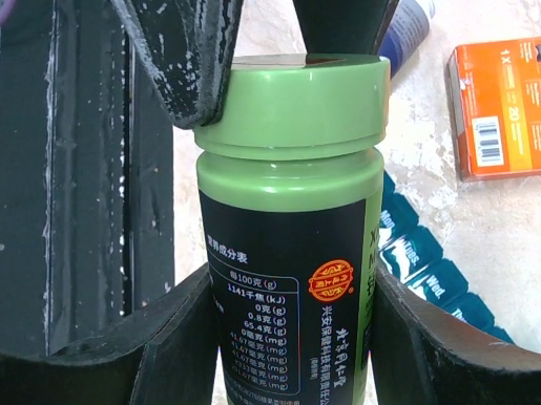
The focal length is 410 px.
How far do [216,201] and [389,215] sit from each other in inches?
8.47

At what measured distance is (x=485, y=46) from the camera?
11.67 inches

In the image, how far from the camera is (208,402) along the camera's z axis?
118 millimetres

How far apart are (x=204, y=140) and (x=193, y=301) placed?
41 mm

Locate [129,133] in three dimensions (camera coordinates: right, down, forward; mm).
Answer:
(-117, -57, 356)

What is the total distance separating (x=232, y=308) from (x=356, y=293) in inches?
1.30

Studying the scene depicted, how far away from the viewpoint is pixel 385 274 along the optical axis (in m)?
0.126

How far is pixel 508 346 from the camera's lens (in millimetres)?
72

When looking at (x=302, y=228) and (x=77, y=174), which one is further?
(x=77, y=174)

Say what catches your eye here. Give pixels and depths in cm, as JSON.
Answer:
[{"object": "green pill bottle", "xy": [287, 279], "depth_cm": 9.8}]

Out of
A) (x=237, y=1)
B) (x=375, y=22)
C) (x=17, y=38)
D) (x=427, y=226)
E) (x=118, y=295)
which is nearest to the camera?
(x=237, y=1)

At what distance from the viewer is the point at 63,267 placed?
1.115ft

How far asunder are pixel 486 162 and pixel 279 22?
0.657ft

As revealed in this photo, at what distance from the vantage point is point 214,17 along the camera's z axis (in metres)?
0.073

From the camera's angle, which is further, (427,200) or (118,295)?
(118,295)

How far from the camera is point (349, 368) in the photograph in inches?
4.59

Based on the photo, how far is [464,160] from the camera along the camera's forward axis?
0.970ft

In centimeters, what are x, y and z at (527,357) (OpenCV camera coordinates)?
(4.1, 2.5, 6.1)
